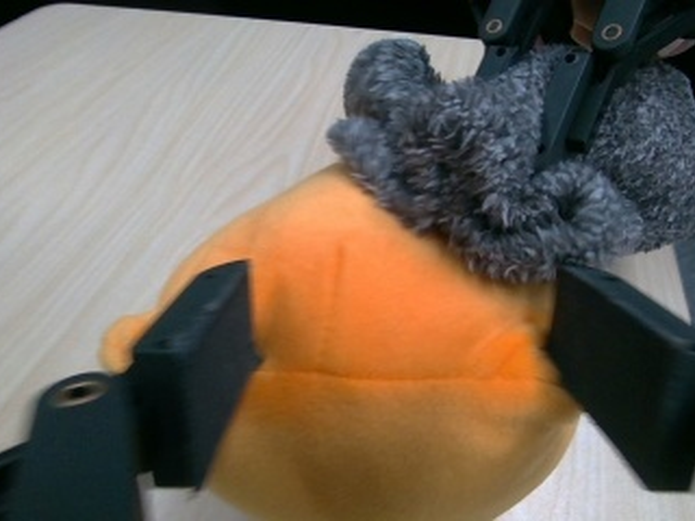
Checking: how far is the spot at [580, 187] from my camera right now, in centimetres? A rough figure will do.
I'd say 13 cm.
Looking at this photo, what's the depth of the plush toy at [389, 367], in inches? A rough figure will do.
Approximately 4 in.
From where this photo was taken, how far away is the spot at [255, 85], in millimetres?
Looks like 386 mm.
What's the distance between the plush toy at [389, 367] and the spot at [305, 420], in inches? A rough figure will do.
My estimate is 1 in.
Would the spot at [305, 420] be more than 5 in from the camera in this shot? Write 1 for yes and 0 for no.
0
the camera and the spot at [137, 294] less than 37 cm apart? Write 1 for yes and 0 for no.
1
